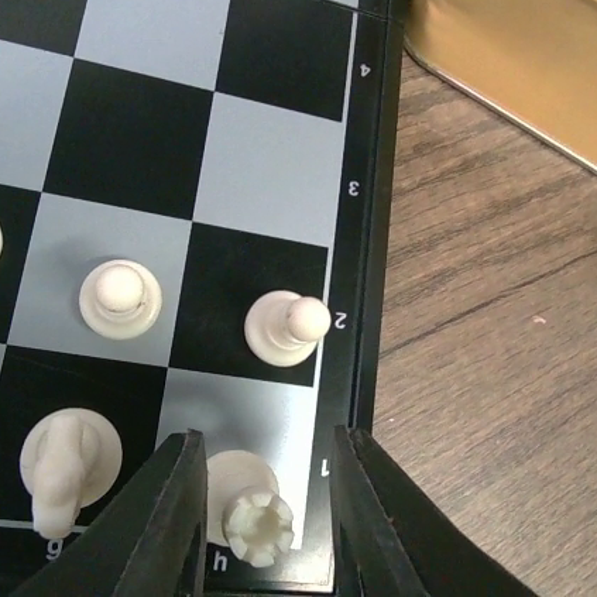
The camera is 5.3 inches above the tabletop.
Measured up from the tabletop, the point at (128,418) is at 0.6 inches.
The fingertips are 1.4 inches off the tabletop.
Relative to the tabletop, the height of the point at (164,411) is 0.6 inches.
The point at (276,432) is 0.6 inches above the tabletop.
